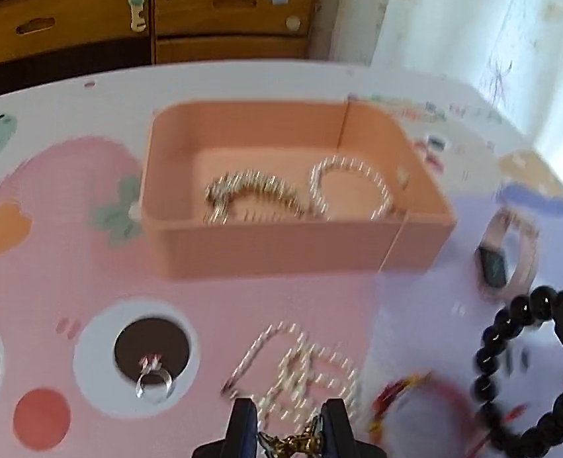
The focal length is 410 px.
Operator: distance from camera to the spot at pixel [132, 284], in millimeters? Digits only.
Robot: 223
Operator: nearer the camera? the spot at pixel [548, 40] or the spot at pixel [485, 433]
Robot: spot at pixel [485, 433]
Operator: Which one is farther, camera-wise: the spot at pixel [23, 429] or the spot at pixel [534, 20]?
Robot: spot at pixel [534, 20]
Operator: How far back from the lens is the spot at pixel [210, 413], in millimeters? Digits only.
Robot: 177
Operator: Does the spot at pixel [481, 239] fall at a range of less than 700 millimetres from the camera? Return a boolean.
Robot: True
Operator: Distance between the spot at pixel [481, 239] and the spot at pixel [210, 413] please
Use millimeters. Digits only.
Robot: 236
Operator: Checking: how far is the spot at pixel [485, 433] from the spot at pixel [534, 20], in millimeters? Digits only.
Robot: 451
